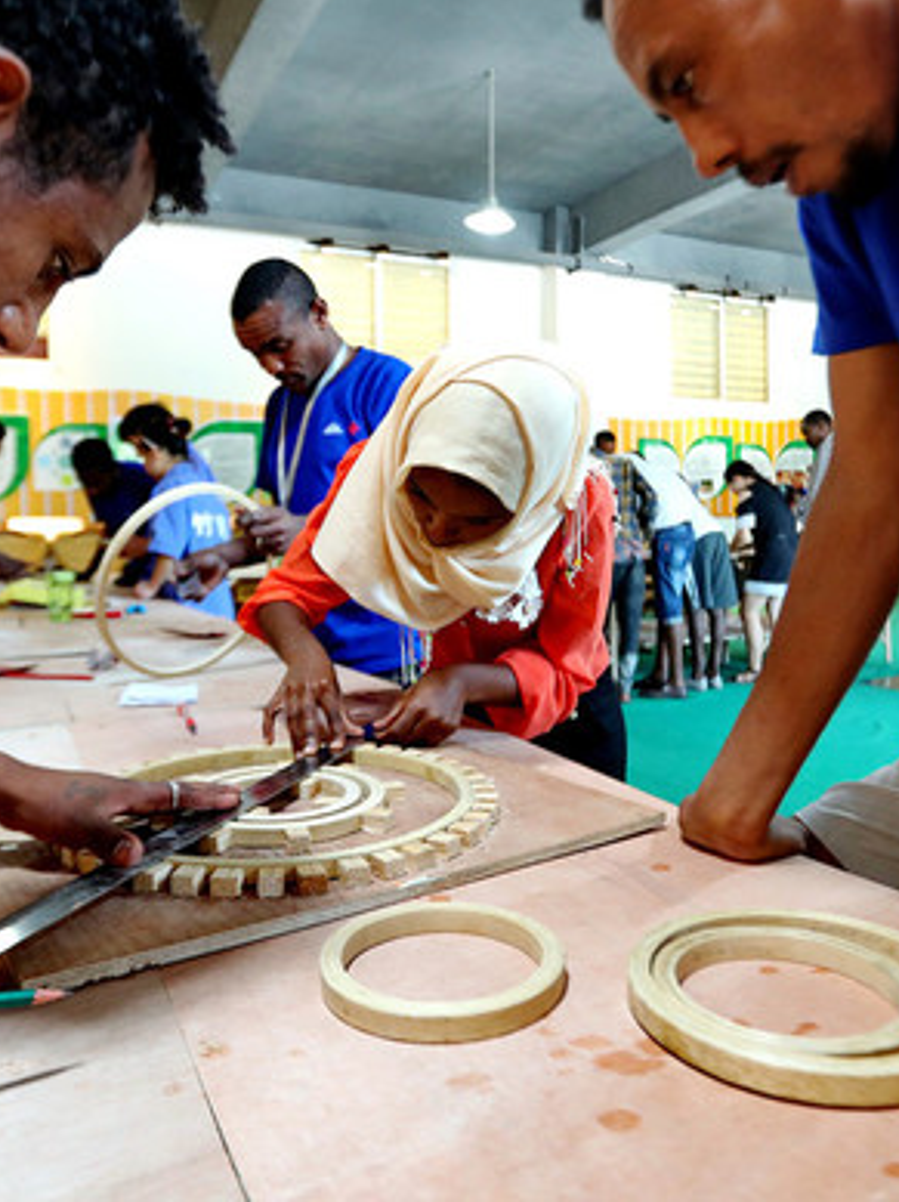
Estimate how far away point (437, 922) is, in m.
0.858
